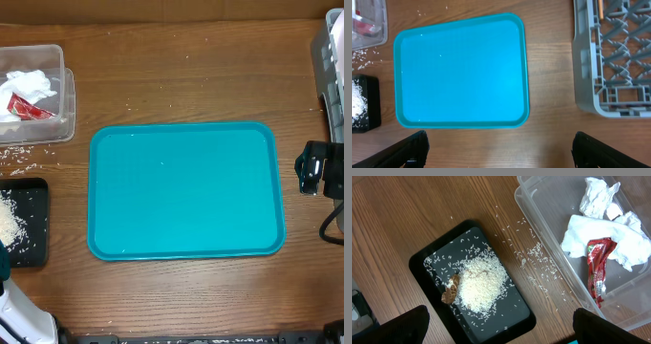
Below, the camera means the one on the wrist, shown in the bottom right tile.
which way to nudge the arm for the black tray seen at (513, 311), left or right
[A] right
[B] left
[A]
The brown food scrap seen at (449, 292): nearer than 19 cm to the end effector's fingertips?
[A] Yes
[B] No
[B]
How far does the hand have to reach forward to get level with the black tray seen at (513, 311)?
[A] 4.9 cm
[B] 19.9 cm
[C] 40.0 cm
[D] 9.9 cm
[B]
